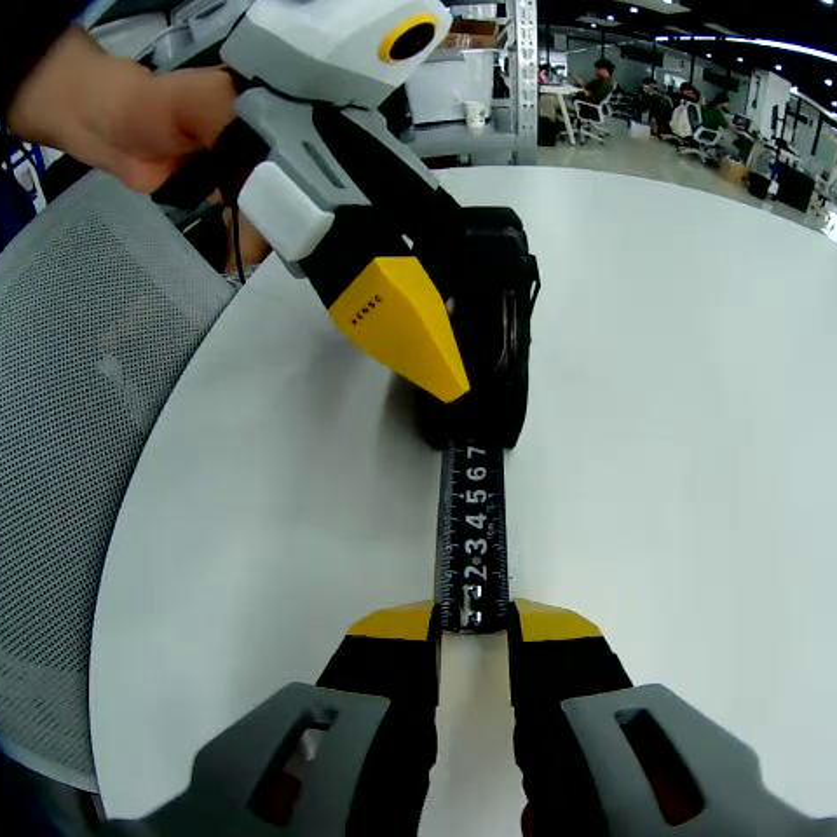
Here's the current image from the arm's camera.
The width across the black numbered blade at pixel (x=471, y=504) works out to 22 mm.
